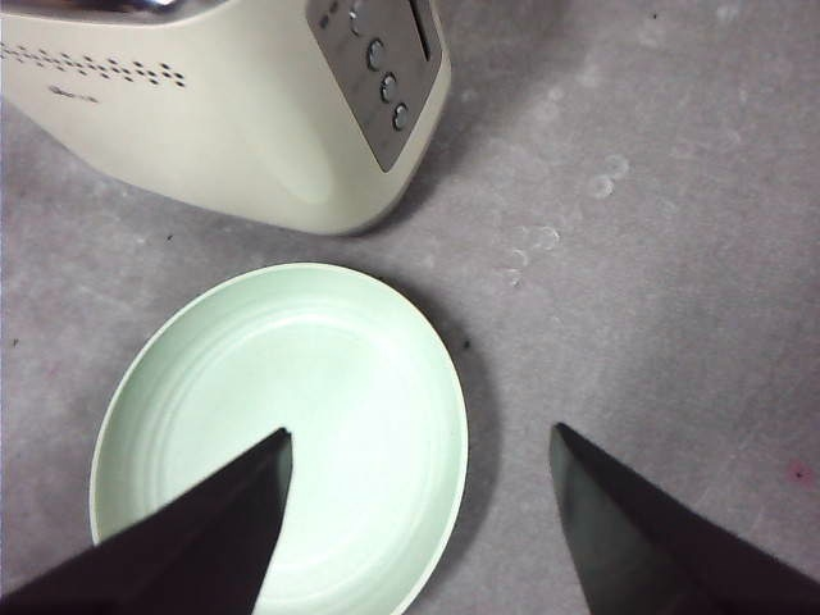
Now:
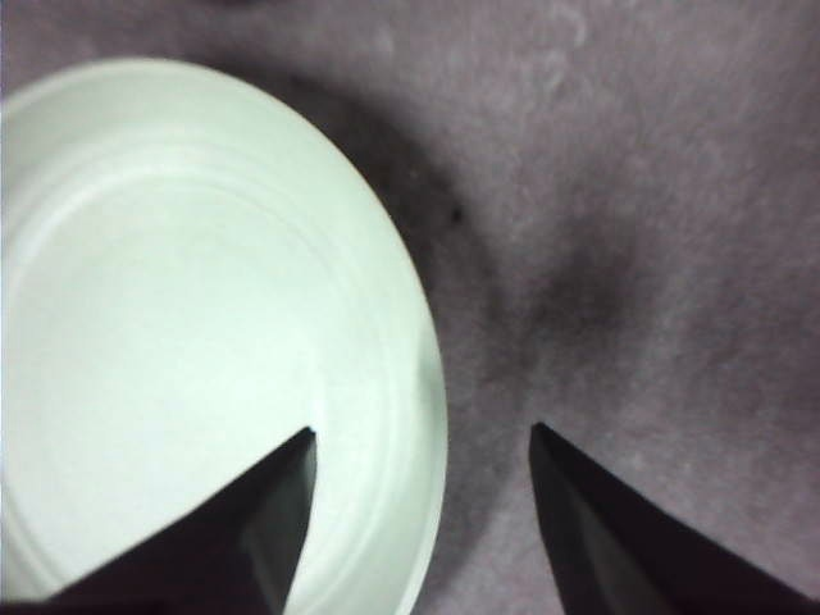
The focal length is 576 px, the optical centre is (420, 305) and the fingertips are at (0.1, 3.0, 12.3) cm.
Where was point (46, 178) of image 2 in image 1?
[231, 324]
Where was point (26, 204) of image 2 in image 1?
[215, 337]
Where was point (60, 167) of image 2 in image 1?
[241, 318]
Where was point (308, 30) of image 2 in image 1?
[388, 254]
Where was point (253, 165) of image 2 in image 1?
[356, 314]
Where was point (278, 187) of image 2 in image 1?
[369, 325]
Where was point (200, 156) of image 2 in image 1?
[325, 313]
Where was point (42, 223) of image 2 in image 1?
[221, 348]
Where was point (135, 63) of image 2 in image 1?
[289, 264]
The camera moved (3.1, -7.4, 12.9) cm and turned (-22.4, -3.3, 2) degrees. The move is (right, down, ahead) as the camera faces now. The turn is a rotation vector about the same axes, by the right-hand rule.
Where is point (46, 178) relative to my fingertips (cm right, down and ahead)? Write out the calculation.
Same point in image 1: (231, 324)
Lens distortion: small
Without the rotation = (231, 324) rotated by (22.4, 3.3, -2) degrees = (253, 98)
Disparity in x = 253 − 46 = 207 px
Pixels from centre = 253 − 420 = -167 px
Depth = (focal length × move right − pixels from centre × move ahead) ÷ disparity = (576 × 3.1 − (-167) × 12.9) ÷ 207 = (1785.6 − (-2154.3)) ÷ 207 = 3939.9 ÷ 207 = 19.0 cm
Right of the camera = (x − centre x) × depth ÷ focal length = (46 − 420) × 19.0 ÷ 576 = -12.3 cm
Down from the camera = (y − centre y) × depth ÷ focal length = (178 − 305) × 19.0 ÷ 576 = -4.2 cm
Offset = (right, down, depth) − fingertips = (-12.3, -4.2, 19.0) − (0.1, 3.0, 12.3) = (-12.4, -7.2, 6.7) cm
Between the fingers? no
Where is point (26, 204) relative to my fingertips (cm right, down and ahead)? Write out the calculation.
Same point in image 1: (215, 337)
Lens distortion: small
Without the rotation = (215, 337) rotated by (22.4, 3.3, -2) degrees = (239, 113)
Disparity in x = 239 − 26 = 213 px
Pixels from centre = 239 − 420 = -181 px
Depth = (focal length × move right − pixels from centre × move ahead) ÷ disparity = (576 × 3.1 − (-181) × 12.9) ÷ 213 = (1785.6 − (-2334.9)) ÷ 213 = 4120.5 ÷ 213 = 19.3 cm
Right of the camera = (x − centre x) × depth ÷ focal length = (26 − 420) × 19.3 ÷ 576 = -13.2 cm
Down from the camera = (y − centre y) × depth ÷ focal length = (204 − 305) × 19.3 ÷ 576 = -3.4 cm
Offset = (right, down, depth) − fingertips = (-13.2, -3.4, 19.3) − (0.1, 3.0, 12.3) = (-13.3, -6.4, 7.0) cm
Between the fingers? no
